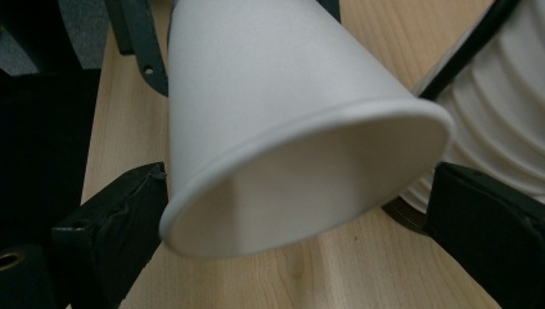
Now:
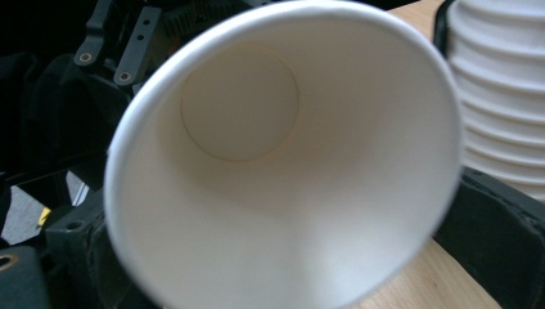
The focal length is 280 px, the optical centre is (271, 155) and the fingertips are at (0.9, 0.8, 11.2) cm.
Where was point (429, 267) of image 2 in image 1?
[357, 221]
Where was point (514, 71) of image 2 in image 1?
out of view
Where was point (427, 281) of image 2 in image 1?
[350, 234]
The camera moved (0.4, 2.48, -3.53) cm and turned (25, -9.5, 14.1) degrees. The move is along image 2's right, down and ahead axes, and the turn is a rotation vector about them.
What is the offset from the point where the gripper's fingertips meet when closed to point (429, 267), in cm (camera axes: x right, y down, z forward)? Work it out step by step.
In image 1: (357, 221)
Lens distortion: small
Without the rotation = (357, 221) rotated by (-25, 9.5, -14.1) degrees = (475, 347)
Shift in y = 347 - 267 = 80 px
Pixels from centre = 347 - 155 = 192 px
Depth = (focal length * move down - pixels from centre * move ahead) / shift = (280 * 2.48 - 192 * (-3.53)) / 80 = (694.4 - (-677.76)) / 80 = 1372.16 / 80 = 17.2 cm
Right of the camera ≈ 9.9 cm
Down from the camera ≈ 6.9 cm
Offset = (right, down, depth) - fingertips = (9.9, 6.9, 17.2) - (0.9, 0.8, 11.2) = (9.0, 6.1, 6.0) cm
Between the fingers? no
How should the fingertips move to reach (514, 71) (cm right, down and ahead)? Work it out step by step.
In image 1: out of view, so can't triangulate
Estimated depth ≈ 10.5 cm
Right of the camera = (x - centre x) * depth / focal length = (514 - 271) * 10.5 / 280 = 9.1 cm
Down from the camera = (y - centre y) * depth / focal length = (71 - 155) * 10.5 / 280 = -3.1 cm
Offset = (right, down, depth) - fingertips = (9.1, -3.1, 10.5) - (0.9, 0.8, 11.2) = (8.2, -3.9, -0.7) cm
Between the fingers? no
